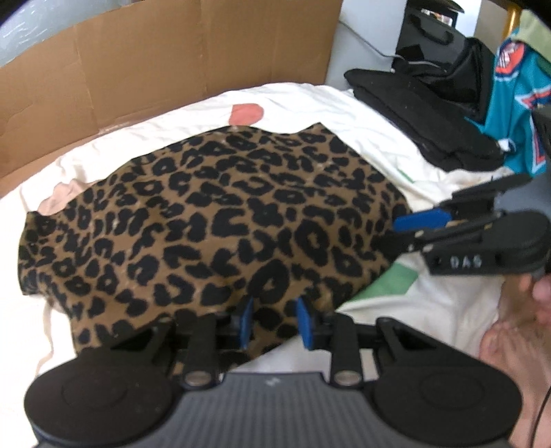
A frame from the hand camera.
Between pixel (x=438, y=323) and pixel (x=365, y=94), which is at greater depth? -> pixel (x=365, y=94)
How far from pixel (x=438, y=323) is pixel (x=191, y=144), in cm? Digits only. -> 27.0
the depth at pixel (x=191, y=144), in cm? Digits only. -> 22.4
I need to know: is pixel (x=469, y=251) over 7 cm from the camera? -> yes
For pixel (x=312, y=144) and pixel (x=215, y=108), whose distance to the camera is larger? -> pixel (x=215, y=108)
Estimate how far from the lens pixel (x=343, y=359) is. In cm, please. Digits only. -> 6.7
